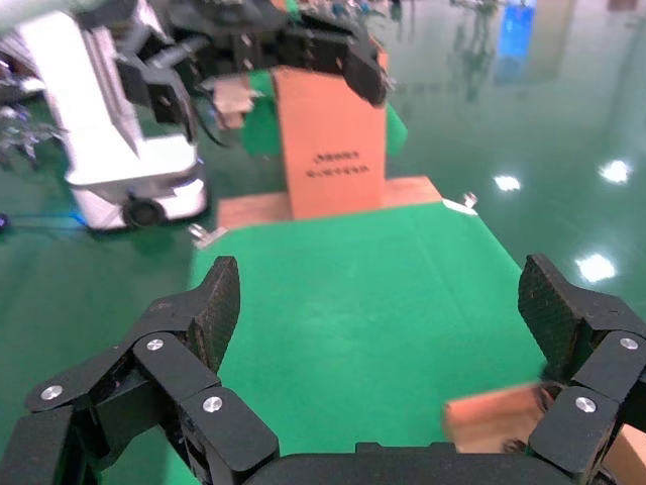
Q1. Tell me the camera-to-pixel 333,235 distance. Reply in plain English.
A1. Its depth is about 902 mm.

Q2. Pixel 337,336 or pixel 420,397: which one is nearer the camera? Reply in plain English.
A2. Pixel 420,397 is nearer.

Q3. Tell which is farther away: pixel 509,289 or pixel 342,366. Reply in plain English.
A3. I think pixel 509,289.

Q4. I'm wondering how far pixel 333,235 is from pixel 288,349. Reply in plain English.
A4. About 300 mm apart.

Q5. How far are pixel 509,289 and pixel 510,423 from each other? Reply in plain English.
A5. About 276 mm, straight-line.

